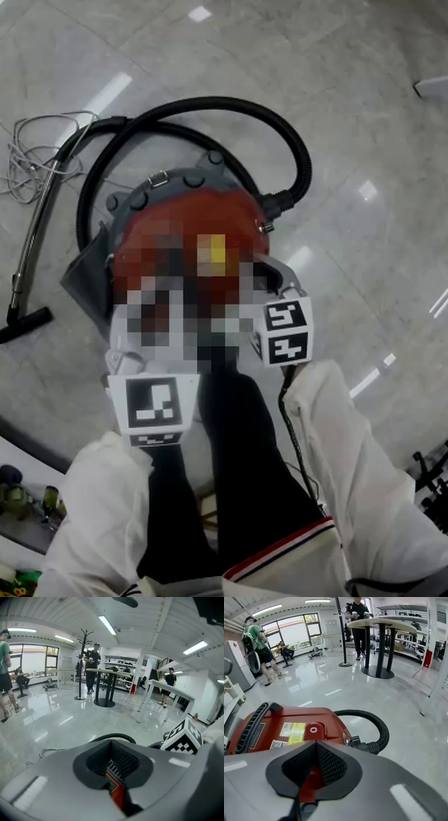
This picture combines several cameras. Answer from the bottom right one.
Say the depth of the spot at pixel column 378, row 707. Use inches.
27.8 in.
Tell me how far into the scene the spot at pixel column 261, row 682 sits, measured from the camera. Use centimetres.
153.9 cm.
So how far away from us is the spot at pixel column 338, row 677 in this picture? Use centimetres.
115.4 cm.
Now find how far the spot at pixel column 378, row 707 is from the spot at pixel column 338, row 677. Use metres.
0.723 m.
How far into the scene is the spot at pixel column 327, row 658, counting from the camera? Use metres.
2.254 m.
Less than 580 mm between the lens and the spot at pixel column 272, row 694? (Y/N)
N.
